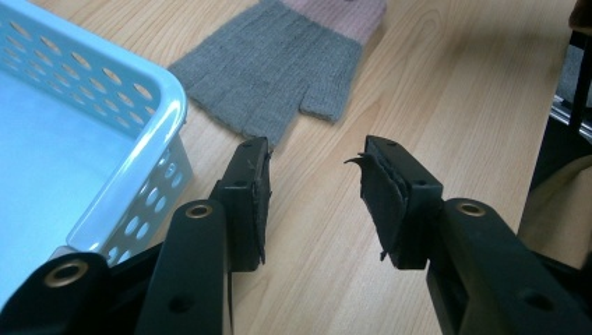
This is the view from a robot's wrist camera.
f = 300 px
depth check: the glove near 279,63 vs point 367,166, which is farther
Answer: glove near 279,63
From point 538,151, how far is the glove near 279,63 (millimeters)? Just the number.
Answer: 201
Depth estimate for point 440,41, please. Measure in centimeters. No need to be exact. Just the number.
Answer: 25
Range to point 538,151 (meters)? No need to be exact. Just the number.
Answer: 0.22
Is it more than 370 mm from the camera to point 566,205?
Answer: No
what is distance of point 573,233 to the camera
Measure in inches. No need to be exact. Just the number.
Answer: 8
